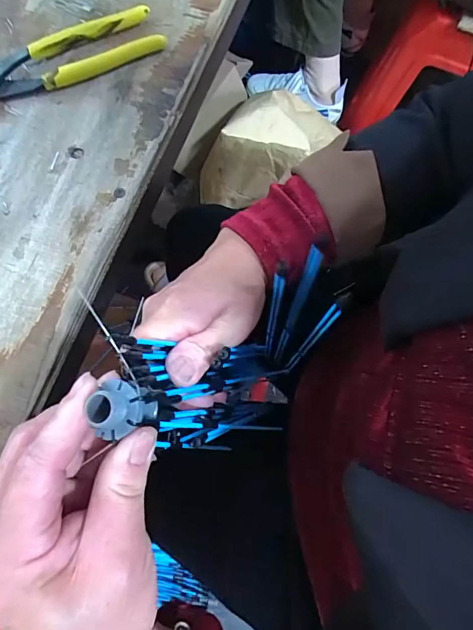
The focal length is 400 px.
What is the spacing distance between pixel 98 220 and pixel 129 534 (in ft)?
0.660

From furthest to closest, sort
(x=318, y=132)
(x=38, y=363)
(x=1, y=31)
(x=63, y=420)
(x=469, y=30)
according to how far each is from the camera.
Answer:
(x=318, y=132) > (x=469, y=30) > (x=1, y=31) > (x=38, y=363) > (x=63, y=420)

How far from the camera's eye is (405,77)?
787mm

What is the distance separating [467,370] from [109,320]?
991 millimetres

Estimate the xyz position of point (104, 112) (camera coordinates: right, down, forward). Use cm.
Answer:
(-10.7, -16.5, 29.9)

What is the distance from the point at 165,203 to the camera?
903 mm

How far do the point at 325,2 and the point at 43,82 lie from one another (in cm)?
79.3

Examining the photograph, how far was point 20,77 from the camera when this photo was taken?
1.004ft

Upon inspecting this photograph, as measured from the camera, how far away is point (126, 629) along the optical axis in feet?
0.518

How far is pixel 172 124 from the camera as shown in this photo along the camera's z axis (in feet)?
0.987

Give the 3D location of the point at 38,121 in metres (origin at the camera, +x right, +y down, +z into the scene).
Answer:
(-0.159, -0.156, 0.294)

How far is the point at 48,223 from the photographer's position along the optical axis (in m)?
0.275

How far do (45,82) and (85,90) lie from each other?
0.099 ft

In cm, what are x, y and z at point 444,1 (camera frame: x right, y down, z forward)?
(34.9, -53.0, 64.1)

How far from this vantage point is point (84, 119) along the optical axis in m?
0.297

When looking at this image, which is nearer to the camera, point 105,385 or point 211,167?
point 105,385

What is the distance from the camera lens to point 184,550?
408 millimetres

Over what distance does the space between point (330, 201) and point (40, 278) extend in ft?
0.675

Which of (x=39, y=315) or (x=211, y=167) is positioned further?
(x=211, y=167)

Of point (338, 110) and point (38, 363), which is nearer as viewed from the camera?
point (38, 363)

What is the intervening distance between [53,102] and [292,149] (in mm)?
409

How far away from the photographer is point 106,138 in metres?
0.292

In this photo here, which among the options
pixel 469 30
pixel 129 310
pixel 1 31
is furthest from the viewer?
pixel 129 310
